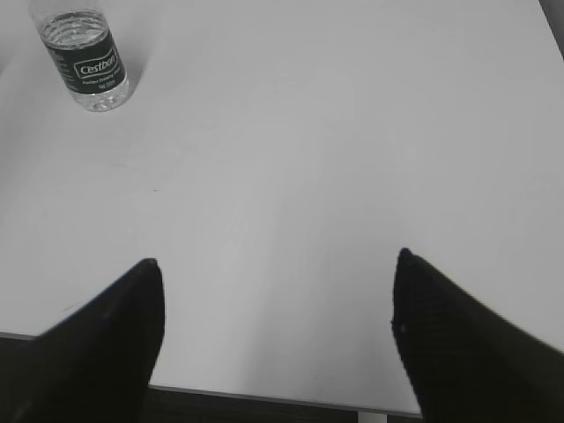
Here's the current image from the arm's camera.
The distance from the camera to the point at column 240, row 23 minus the distance to the bottle located at column 84, row 53 comes out to 16.0 cm.
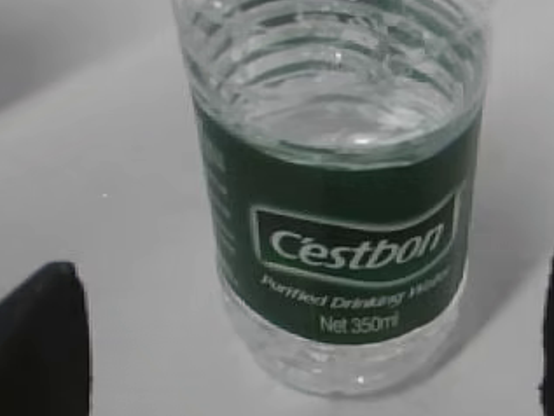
The distance from the camera to the point at column 352, row 387 minus the distance to the point at column 399, row 184 comes out to 5.0 cm.
